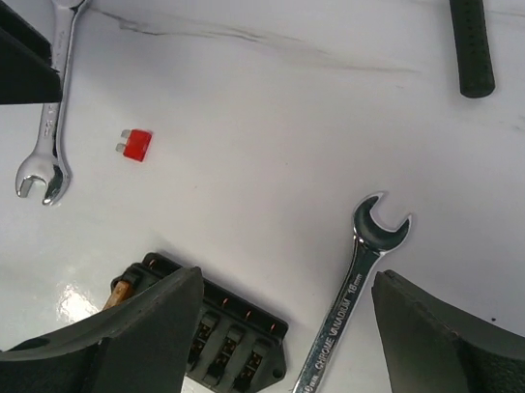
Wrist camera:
please estimate depth for the wrench at pixel (374, 242)
Give it in inches.
Answer: 9 inches.
Tell me how much farther the gripper must advance to line up with the red fuse. Give it in inches.
Answer: 4 inches.
Is the red fuse on the left or right of the gripper as seen in the photo?
Answer: Left.
